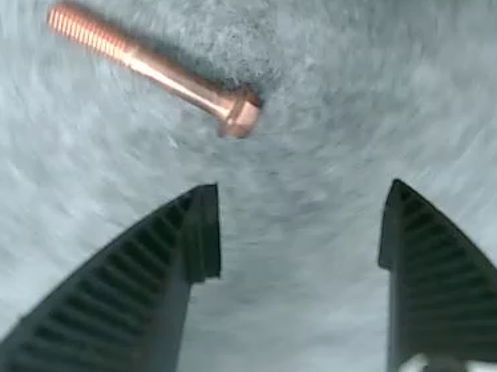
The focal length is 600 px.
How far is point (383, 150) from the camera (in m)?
0.223
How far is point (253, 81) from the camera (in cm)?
21.0
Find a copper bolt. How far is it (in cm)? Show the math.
Pixel: (235, 109)
Edge pixels: (49, 18), (254, 122)
Size in the image = √((254 − 49)² + (122 − 18)²) = 230 px
Actual size ≈ 7.7 cm
Distance from the camera = focal length × actual size / size in the image = 600 × 7.7 / 230 = 20.1 cm
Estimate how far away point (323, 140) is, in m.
0.220
